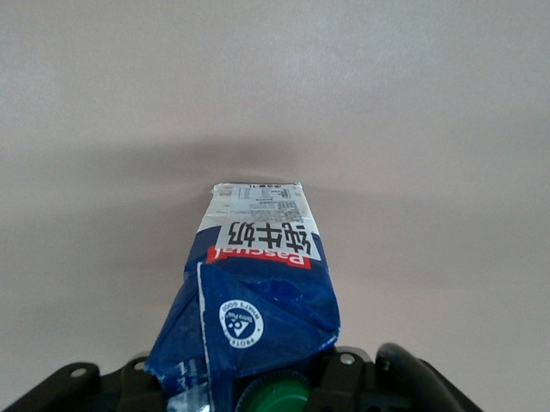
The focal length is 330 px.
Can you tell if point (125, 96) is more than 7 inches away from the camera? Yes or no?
yes
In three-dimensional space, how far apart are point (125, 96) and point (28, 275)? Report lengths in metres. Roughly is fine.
0.20
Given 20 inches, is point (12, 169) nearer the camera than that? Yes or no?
yes
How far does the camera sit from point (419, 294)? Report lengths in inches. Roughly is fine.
13
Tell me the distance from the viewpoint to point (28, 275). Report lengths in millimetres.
311
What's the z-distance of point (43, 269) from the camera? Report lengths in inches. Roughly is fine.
12
